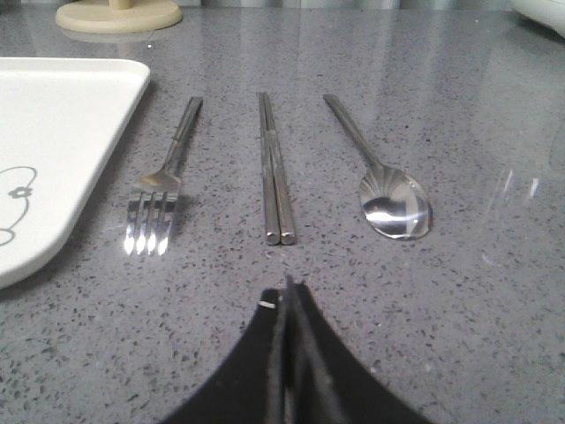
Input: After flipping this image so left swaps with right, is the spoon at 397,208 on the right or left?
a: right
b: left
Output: b
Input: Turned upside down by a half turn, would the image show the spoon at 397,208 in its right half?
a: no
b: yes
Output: a
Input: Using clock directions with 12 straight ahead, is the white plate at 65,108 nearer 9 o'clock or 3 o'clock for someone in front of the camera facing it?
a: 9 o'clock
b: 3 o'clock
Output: b
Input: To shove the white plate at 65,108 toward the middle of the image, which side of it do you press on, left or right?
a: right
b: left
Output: b
